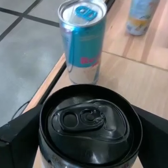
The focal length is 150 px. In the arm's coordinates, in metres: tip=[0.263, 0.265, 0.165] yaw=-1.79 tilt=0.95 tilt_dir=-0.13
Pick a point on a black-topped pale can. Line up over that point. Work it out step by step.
Black-topped pale can: pixel (89, 123)
Where the gripper would land: (85, 111)
Error right in the picture ≈ 0.003 m
Error up in the picture ≈ -0.017 m
Picture right, in the arm's axes = (cos(yaw), sin(yaw)) = (cos(-1.79), sin(-1.79)) = (-0.217, -0.976)
Picture up, in the arm's axes = (-sin(yaw), cos(yaw)) = (0.976, -0.217)
Move = error right × picture right + error up × picture up = 0.003 × (-0.217, -0.976) + (-0.017) × (0.976, -0.217) = (-0.017, 0.001) m
Target = tip + move = (0.263, 0.265) + (-0.017, 0.001) = (0.246, 0.266) m
Distance to move = √((-0.017)² + 0.001²) = 0.017 m
Lined up before the move (within 0.02 m)? 0.017 < 0.02, so yes
